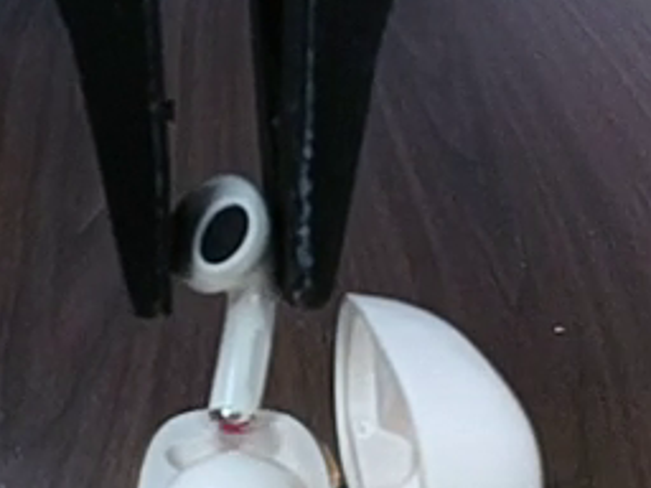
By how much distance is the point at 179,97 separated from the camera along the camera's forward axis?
1.422 feet

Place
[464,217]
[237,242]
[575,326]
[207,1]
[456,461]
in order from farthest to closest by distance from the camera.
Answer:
[207,1], [464,217], [575,326], [237,242], [456,461]

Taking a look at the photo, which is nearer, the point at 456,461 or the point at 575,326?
the point at 456,461

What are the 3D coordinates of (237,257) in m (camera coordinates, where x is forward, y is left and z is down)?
(0.098, 0.010, 0.002)

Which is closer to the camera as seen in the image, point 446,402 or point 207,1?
point 446,402

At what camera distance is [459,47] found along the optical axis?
518mm

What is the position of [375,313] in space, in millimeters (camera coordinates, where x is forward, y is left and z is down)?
(98, -6, 8)

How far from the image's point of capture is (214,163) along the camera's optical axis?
399 millimetres

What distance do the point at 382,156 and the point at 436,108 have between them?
0.199ft

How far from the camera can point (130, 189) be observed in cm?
9.0

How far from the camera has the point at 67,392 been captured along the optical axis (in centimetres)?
29.3

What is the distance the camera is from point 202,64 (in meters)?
0.459

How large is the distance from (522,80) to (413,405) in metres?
0.448

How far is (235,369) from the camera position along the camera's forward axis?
0.327 ft

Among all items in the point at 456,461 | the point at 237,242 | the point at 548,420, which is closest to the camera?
the point at 456,461

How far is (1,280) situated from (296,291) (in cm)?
25.7

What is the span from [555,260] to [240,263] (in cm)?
31.4

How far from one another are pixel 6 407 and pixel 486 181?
252 mm

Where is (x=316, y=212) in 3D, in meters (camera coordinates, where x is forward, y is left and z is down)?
(0.096, 0.001, -0.004)

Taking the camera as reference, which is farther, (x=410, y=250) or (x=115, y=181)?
(x=410, y=250)

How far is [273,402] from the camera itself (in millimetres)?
308

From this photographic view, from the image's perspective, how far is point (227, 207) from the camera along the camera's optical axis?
0.098 m

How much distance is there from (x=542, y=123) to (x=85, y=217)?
258 millimetres
